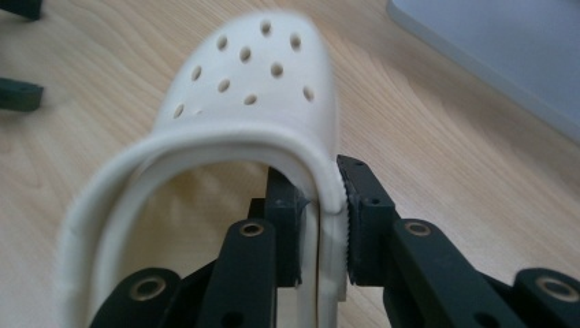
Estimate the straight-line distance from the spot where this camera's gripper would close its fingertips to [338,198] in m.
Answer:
0.030

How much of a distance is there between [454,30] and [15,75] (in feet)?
1.154

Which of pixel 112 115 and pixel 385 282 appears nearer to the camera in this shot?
pixel 385 282

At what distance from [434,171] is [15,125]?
0.989ft

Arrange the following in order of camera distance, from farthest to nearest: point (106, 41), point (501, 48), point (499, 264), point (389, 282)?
point (106, 41)
point (501, 48)
point (499, 264)
point (389, 282)

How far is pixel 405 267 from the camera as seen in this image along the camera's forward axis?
6.3cm

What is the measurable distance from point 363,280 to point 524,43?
0.820 ft

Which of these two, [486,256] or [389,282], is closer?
[389,282]

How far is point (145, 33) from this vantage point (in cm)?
24.8

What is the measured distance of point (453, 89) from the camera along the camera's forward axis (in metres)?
0.218

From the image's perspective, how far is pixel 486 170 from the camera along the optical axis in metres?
0.195

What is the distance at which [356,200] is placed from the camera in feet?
0.260

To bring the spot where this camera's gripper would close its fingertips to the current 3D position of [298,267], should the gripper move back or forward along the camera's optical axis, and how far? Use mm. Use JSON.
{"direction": "back", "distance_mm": 32}

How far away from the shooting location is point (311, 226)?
0.086m

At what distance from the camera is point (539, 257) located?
0.570 ft

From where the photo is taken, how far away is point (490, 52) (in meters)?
0.224

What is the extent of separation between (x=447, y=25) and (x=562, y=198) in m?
0.148

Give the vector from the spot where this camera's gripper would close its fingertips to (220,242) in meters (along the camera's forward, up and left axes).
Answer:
(0.070, -0.042, 0.051)

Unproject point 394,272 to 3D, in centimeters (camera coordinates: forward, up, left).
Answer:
(7.2, -2.6, -2.5)

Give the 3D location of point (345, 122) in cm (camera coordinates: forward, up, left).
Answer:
(21.1, 2.9, -4.0)

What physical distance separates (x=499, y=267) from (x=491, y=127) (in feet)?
0.307

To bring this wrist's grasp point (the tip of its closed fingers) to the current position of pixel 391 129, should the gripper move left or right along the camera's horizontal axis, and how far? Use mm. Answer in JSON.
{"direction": "right", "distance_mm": 63}

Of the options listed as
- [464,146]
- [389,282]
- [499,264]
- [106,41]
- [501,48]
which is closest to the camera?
[389,282]

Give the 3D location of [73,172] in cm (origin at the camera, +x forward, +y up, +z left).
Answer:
(20.3, -0.6, 14.9)

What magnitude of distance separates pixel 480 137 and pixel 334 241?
173 millimetres

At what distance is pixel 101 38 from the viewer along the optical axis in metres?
0.248

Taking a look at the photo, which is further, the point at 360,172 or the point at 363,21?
the point at 363,21
